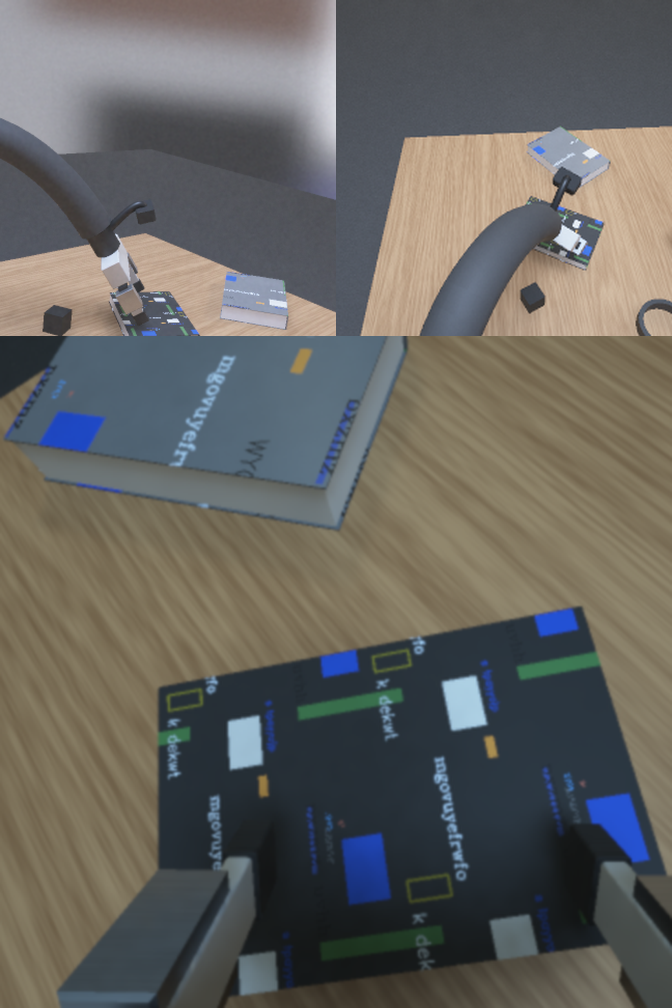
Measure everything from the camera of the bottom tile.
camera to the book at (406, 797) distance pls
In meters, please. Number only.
0.175
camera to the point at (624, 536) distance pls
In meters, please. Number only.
0.220
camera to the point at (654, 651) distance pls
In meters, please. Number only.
0.195
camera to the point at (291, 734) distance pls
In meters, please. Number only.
0.195
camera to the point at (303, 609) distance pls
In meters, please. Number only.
0.241
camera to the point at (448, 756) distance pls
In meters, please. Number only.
0.178
